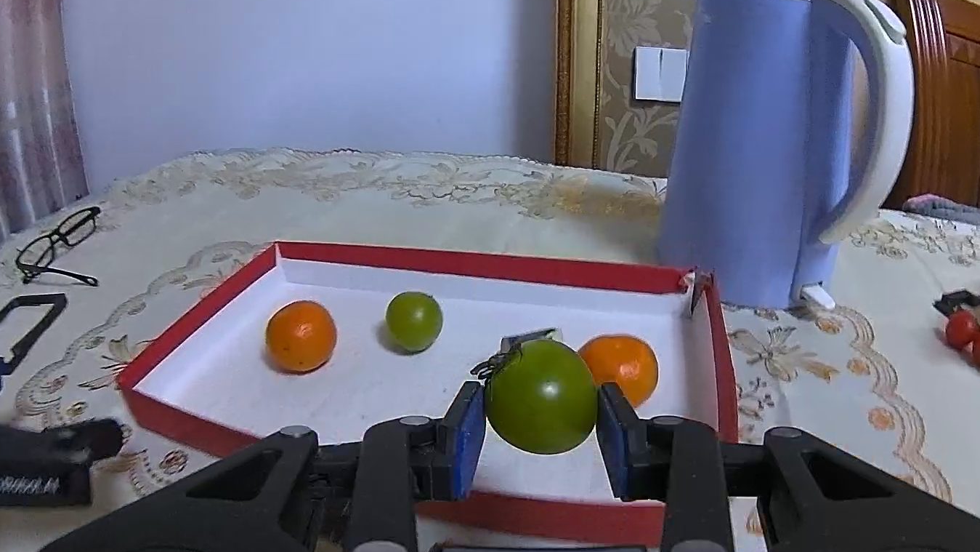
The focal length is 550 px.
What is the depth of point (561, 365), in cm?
13.6
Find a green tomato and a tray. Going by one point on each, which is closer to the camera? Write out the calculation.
Green tomato: pixel (544, 396), depth ~ 13.0 cm
Tray: pixel (205, 385), depth ~ 28.1 cm
Compare the depths: 13.0 < 28.1
Closer: green tomato
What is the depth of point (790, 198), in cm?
33.9
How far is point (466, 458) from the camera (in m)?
0.104
